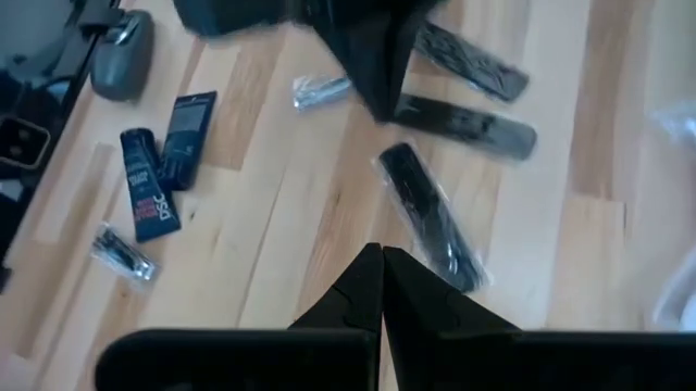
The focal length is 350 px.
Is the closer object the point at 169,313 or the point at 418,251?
the point at 418,251

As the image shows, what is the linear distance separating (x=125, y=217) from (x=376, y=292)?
34.4 cm

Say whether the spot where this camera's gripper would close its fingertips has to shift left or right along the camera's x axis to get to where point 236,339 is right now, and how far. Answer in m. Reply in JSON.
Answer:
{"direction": "left", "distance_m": 0.022}

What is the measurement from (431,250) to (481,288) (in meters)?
0.044

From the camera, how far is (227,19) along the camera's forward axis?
12.9 cm

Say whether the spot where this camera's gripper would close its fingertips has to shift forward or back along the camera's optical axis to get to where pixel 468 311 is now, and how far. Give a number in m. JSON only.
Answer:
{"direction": "back", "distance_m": 0.045}

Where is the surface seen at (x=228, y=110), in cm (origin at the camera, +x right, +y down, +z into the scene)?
(-11.6, -8.5, 34.2)

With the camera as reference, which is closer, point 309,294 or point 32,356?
point 309,294

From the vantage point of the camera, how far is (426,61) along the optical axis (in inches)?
12.10

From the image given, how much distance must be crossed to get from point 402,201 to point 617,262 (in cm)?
15.1

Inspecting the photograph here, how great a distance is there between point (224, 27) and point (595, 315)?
0.891ft

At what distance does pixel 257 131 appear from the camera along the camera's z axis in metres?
0.328

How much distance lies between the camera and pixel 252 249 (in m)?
0.299

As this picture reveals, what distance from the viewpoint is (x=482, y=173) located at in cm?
27.2

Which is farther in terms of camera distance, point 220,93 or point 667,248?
point 220,93

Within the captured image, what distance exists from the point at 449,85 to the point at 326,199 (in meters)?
0.141

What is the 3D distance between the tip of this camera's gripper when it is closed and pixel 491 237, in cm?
17.7

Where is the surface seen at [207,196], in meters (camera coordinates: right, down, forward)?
(-0.129, -0.001, 0.323)

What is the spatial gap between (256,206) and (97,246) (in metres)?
0.164

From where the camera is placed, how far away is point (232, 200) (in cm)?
31.6

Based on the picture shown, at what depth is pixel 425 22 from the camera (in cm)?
31.6

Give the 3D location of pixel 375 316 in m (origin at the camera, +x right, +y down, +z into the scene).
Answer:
(0.005, 0.021, 0.062)

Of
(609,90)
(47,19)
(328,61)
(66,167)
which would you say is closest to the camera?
(609,90)

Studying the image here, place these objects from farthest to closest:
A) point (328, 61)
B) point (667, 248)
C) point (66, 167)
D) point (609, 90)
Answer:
point (66, 167)
point (328, 61)
point (609, 90)
point (667, 248)

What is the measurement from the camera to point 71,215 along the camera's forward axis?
0.352m

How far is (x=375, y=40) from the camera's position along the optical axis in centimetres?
17.8

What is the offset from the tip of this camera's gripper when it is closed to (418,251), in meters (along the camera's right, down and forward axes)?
(0.042, 0.023, 0.158)
